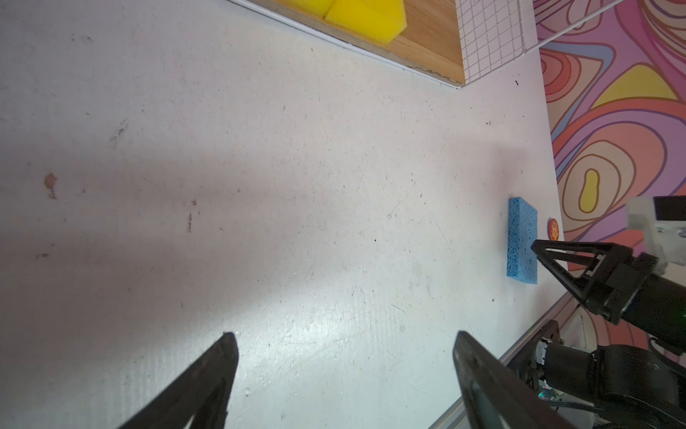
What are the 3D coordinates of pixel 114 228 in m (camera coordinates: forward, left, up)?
(0.121, 0.117, -0.008)

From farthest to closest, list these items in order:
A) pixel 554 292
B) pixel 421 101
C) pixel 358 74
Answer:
pixel 554 292
pixel 421 101
pixel 358 74

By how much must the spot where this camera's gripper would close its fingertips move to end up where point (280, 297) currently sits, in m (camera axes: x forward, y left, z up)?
(0.073, 0.044, -0.005)

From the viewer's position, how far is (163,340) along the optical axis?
0.422 ft

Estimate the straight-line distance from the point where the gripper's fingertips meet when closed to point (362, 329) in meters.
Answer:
0.12

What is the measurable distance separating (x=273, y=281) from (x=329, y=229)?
56 millimetres

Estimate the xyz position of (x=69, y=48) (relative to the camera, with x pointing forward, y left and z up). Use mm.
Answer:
(118, 136, 75)

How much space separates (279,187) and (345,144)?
0.07m

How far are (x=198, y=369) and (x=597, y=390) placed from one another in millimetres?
490

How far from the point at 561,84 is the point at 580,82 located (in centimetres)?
3.6

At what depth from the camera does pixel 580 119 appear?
56.7cm

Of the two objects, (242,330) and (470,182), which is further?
(470,182)

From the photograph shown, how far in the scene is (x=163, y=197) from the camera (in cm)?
13.4

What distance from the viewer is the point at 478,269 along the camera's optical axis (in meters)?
0.32

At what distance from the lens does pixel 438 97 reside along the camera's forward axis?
0.30 metres

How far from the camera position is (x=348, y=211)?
20.7 cm

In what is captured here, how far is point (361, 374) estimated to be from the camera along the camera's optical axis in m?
0.20

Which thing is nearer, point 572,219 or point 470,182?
point 470,182

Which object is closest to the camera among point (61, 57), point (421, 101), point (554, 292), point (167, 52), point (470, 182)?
point (61, 57)

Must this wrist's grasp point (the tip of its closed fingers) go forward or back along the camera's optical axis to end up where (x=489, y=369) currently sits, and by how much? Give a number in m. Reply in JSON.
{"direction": "back", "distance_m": 0.021}

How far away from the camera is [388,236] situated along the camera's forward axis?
0.23 meters

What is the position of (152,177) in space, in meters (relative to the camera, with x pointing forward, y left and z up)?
(0.132, 0.106, 0.017)

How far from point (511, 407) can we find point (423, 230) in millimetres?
206

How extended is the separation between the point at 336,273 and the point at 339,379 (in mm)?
77

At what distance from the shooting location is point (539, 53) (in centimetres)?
62.3

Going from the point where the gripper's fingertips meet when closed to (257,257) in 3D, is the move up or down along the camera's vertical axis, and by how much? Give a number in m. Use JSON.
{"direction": "up", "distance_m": 0.022}

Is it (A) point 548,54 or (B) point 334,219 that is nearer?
(B) point 334,219
